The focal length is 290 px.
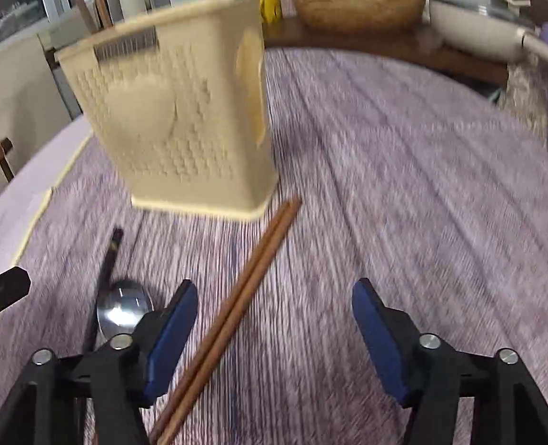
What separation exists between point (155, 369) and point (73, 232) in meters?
0.240

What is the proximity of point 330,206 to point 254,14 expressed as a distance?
14.9cm

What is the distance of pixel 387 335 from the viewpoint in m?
0.080

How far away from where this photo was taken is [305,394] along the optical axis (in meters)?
0.136

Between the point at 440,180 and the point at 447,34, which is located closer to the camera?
the point at 440,180

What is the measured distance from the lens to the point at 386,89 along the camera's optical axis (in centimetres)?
35.9

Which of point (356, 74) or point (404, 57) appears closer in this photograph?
point (356, 74)

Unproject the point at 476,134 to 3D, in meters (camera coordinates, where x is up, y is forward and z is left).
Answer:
(0.099, 0.268, -0.234)

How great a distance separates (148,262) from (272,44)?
647 millimetres

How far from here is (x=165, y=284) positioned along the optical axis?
0.192 m

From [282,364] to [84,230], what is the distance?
0.220 meters

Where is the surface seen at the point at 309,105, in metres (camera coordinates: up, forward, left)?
(0.144, 0.340, -0.044)

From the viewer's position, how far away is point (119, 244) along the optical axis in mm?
222

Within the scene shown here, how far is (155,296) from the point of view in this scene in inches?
7.34

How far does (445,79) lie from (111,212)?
0.509 metres

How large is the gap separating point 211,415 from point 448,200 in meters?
0.230

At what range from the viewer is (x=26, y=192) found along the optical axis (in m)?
0.308

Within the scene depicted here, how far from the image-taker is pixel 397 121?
0.973ft

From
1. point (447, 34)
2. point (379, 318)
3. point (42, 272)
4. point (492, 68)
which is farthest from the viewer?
point (447, 34)

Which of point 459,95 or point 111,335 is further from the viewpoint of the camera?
point 459,95

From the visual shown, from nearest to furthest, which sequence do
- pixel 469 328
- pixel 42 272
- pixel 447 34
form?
pixel 469 328 < pixel 42 272 < pixel 447 34

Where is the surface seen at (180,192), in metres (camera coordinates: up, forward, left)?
(0.024, 0.224, 0.074)

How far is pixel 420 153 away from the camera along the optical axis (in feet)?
0.835
